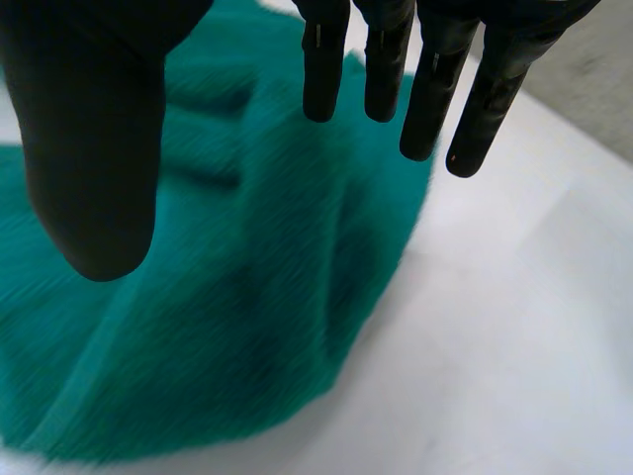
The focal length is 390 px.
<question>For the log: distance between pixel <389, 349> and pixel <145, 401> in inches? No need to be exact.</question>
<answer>5</answer>
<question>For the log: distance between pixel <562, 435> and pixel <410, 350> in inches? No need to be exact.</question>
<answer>4</answer>
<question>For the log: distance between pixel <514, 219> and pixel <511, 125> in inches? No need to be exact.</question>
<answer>8</answer>
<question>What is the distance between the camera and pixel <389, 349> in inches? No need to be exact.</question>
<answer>8</answer>
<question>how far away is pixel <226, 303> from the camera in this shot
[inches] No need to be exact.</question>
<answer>7</answer>
